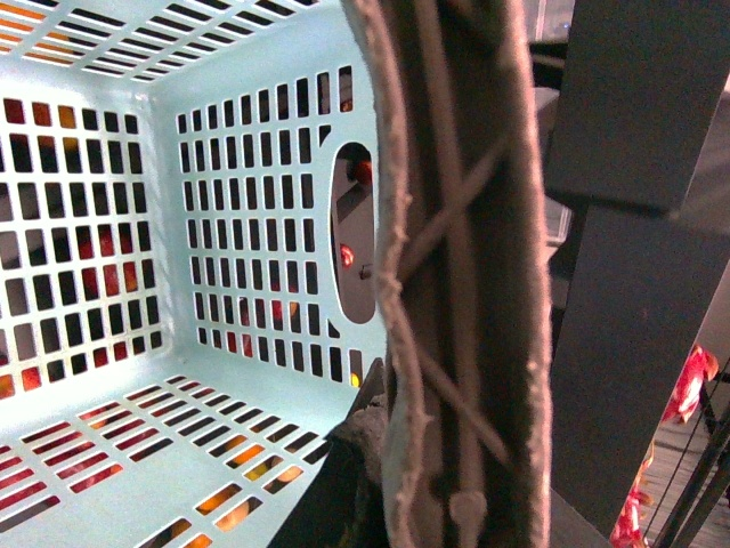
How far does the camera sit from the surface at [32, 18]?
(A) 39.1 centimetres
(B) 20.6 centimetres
B
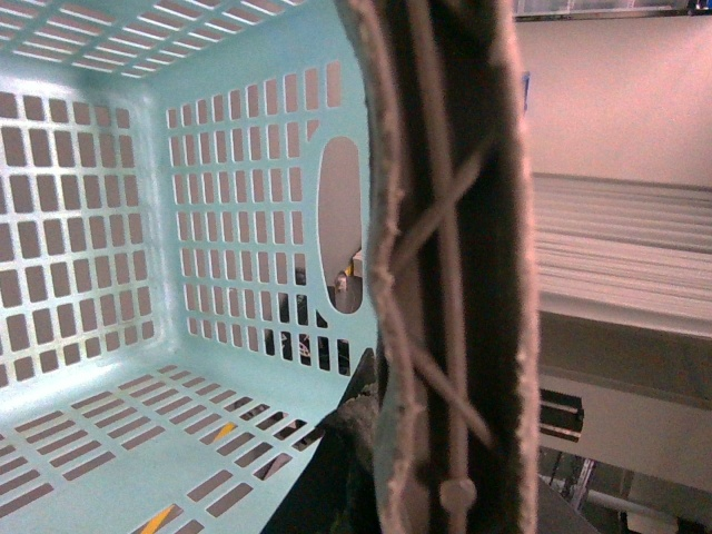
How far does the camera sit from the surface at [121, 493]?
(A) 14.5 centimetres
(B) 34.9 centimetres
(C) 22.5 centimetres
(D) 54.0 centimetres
C
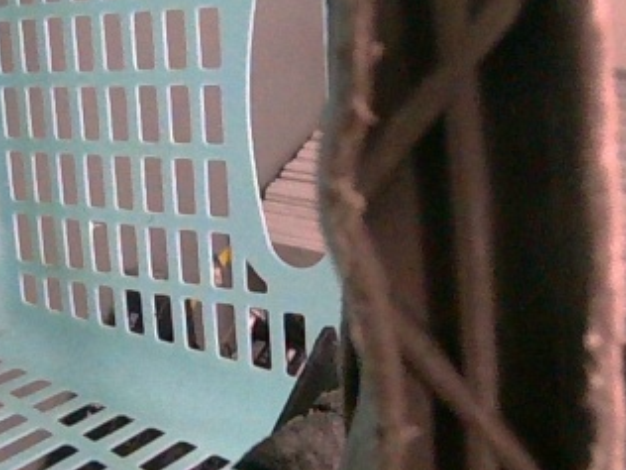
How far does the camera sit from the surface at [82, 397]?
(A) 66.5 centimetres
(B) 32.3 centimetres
B
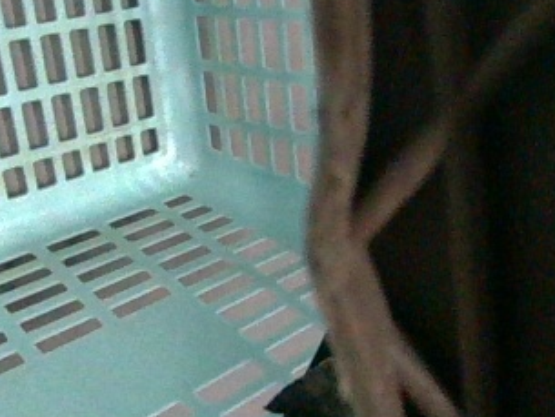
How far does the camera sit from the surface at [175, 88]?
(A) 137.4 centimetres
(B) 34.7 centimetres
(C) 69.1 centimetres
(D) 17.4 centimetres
B
